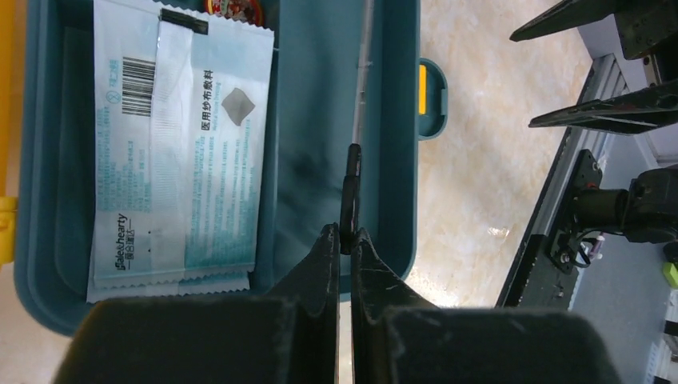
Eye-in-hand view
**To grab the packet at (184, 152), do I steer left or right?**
left

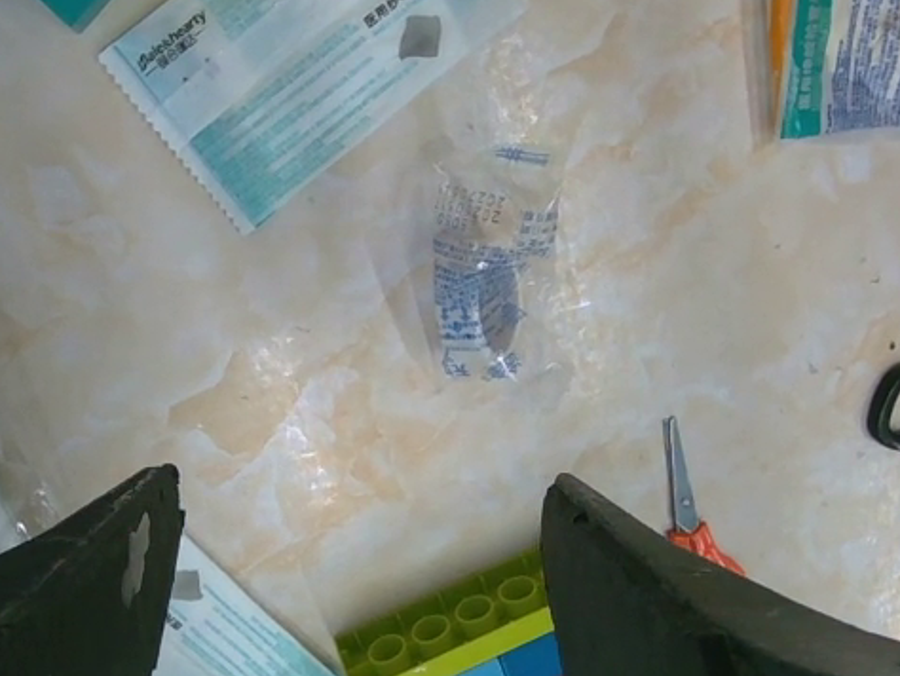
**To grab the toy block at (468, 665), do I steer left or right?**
right

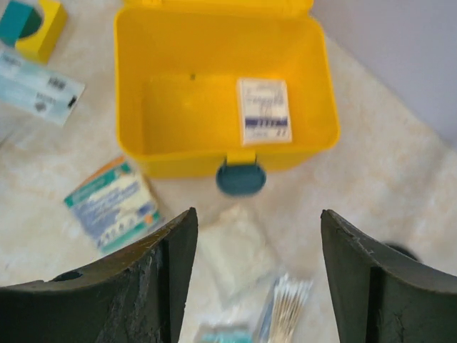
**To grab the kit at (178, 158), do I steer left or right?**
left

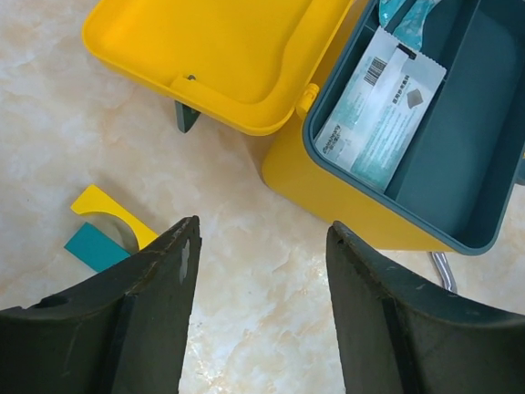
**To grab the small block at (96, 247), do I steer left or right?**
left

